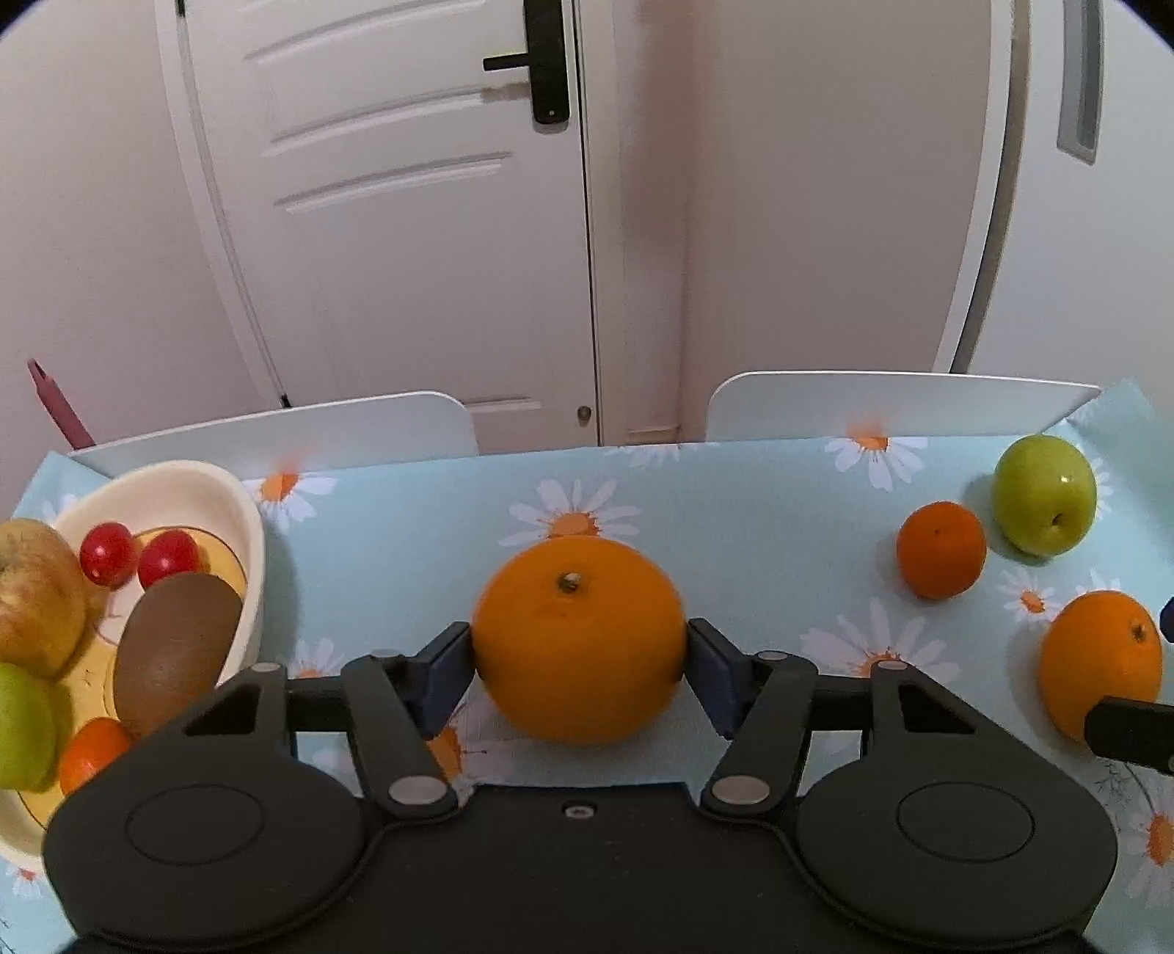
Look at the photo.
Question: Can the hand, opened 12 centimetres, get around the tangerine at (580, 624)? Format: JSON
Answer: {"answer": true}

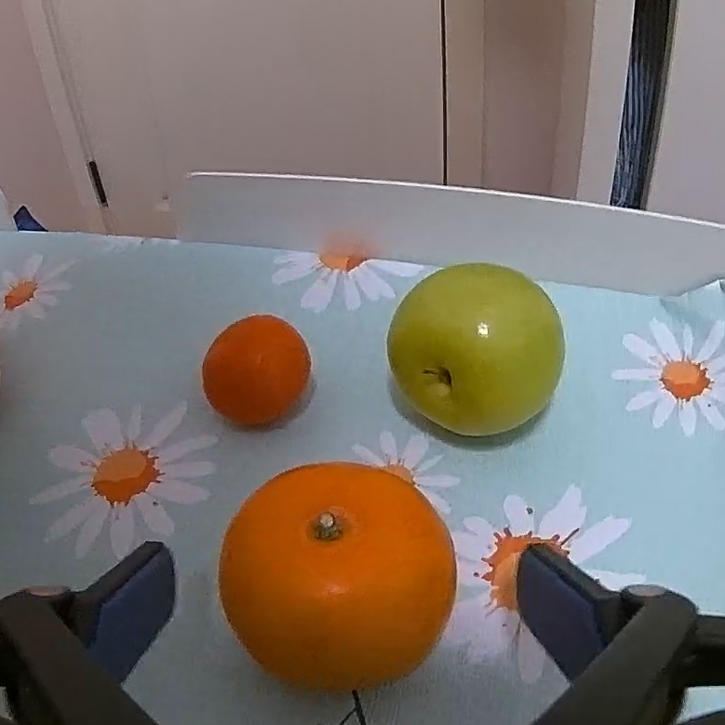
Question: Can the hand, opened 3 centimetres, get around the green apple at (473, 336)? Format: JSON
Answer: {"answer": false}

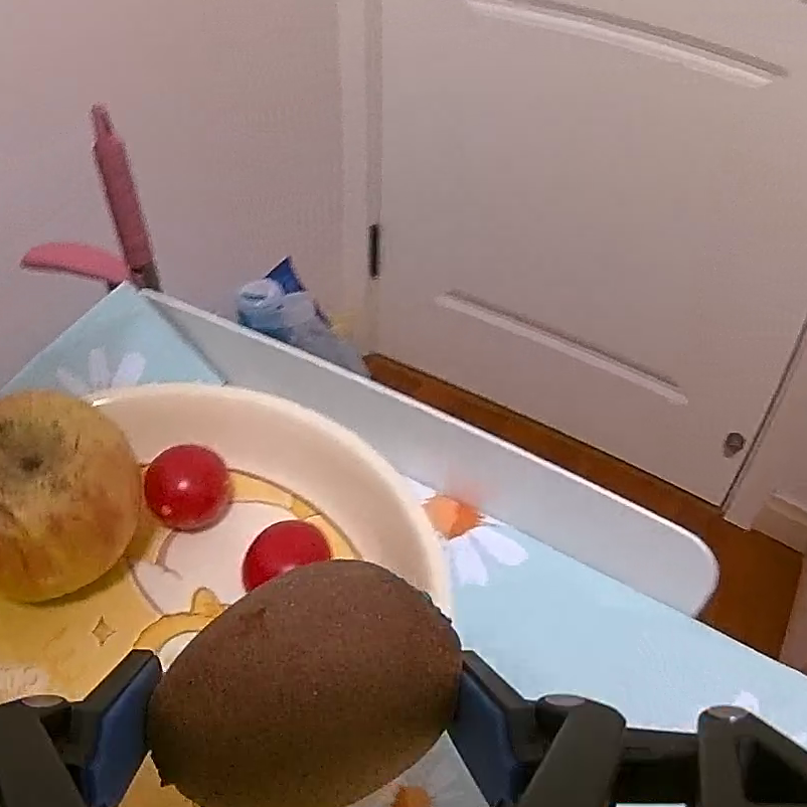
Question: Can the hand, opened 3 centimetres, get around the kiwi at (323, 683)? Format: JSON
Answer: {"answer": false}

